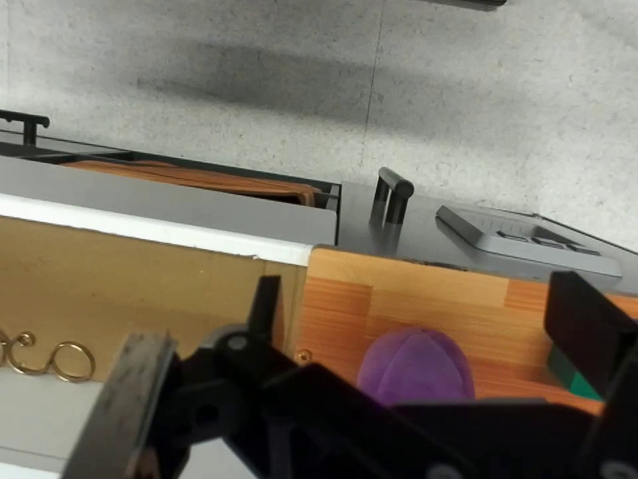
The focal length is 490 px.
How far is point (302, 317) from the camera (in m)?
0.28
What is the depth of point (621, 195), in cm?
85.7
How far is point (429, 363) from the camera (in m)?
0.25
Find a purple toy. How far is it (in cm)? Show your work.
Pixel: (416, 366)
Edge pixels: (359, 368), (467, 362)
Apparent size = sqrt((467 - 359)**2 + (368 - 362)**2) = 108 px
Actual size ~ 5.8 cm
Distance = focal length * actual size / apparent size = 490 * 5.8 / 108 = 26.3 cm
